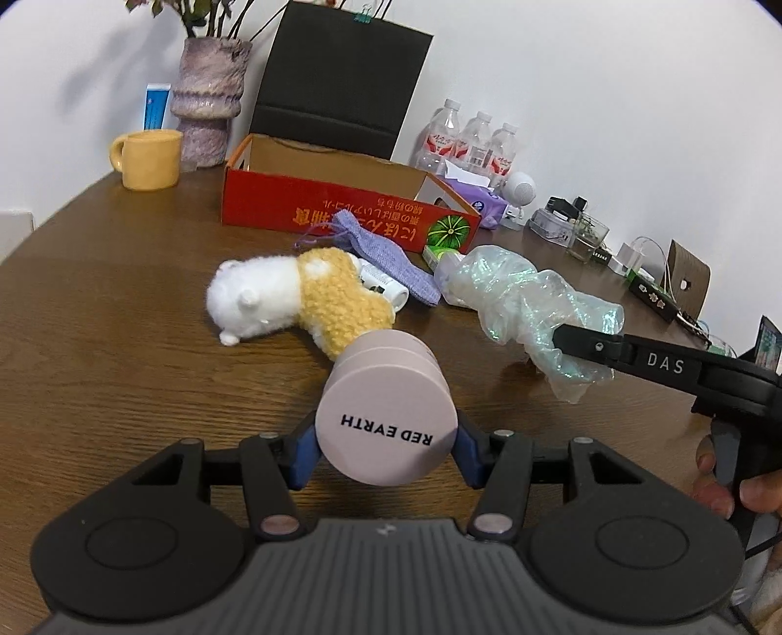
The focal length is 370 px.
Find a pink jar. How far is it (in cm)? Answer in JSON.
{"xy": [385, 415], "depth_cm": 12.2}
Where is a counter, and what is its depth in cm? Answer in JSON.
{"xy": [98, 342], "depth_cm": 19.8}
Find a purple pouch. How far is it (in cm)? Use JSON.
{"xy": [385, 258], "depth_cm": 34.4}
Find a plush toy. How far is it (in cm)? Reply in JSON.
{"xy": [293, 298], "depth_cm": 24.2}
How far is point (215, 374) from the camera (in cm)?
21.7
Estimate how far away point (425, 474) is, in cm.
12.8
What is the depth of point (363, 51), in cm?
46.3
